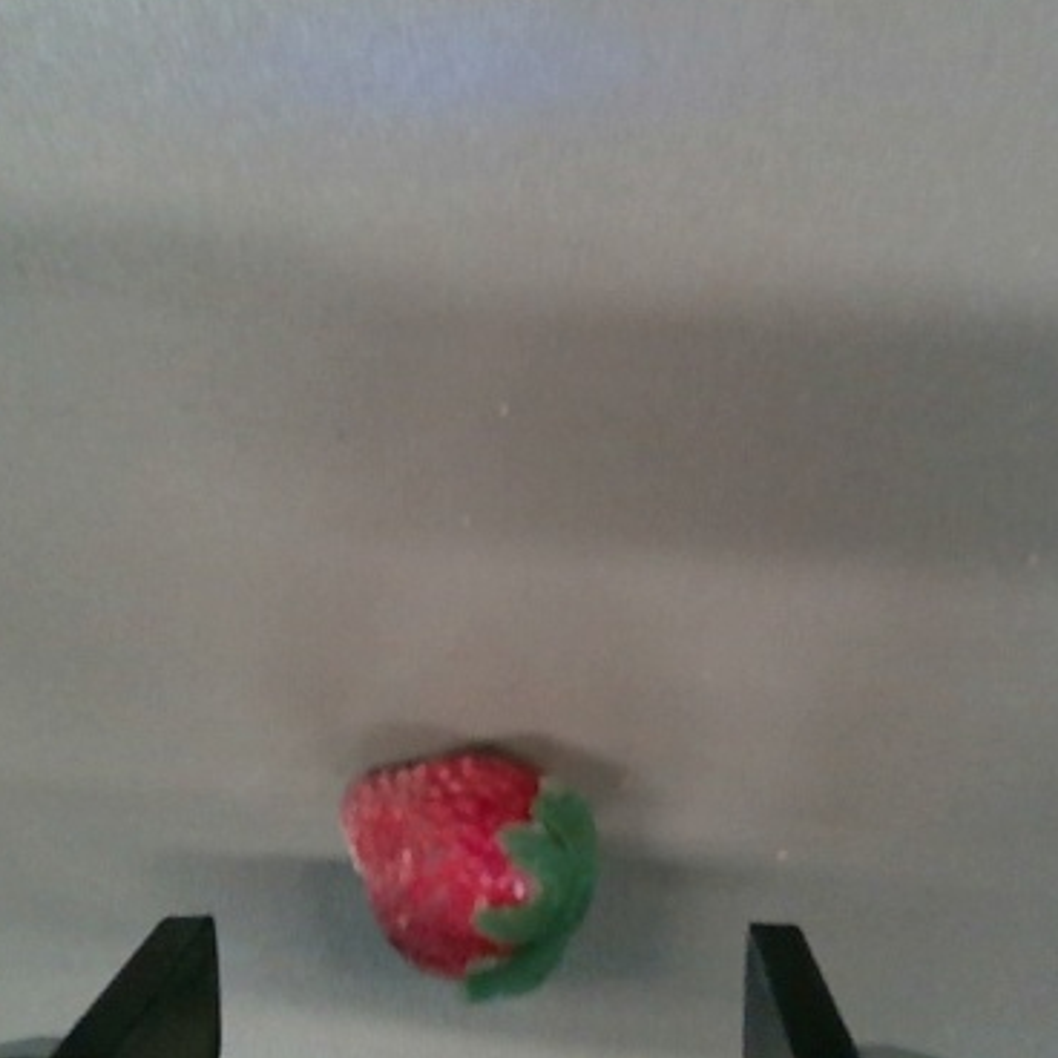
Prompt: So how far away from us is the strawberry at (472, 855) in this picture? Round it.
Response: approximately 14 cm

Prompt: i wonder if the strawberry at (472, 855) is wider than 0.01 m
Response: yes

